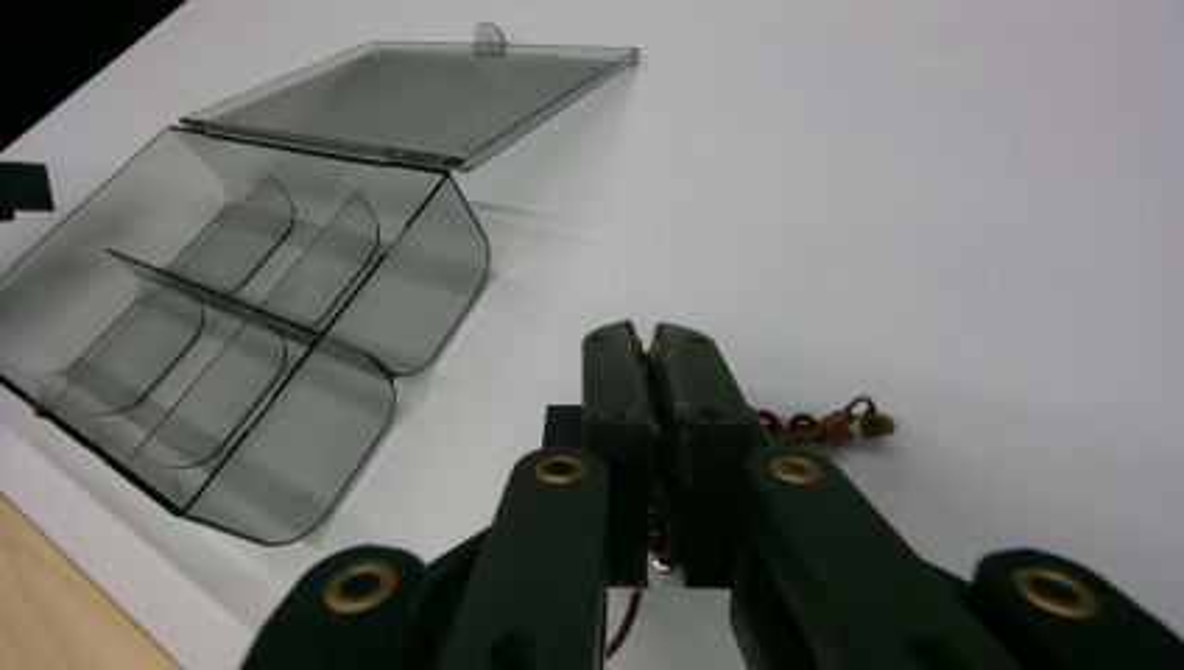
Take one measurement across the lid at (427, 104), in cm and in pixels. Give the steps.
True size ≈ 16.3 cm
Endpoints: (236, 136), (616, 73)
Size in pixels = √((616 - 236)² + (136 - 73)²) = 385 px
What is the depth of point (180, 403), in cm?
23.6
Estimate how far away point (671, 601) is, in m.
0.147
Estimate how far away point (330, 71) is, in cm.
35.2
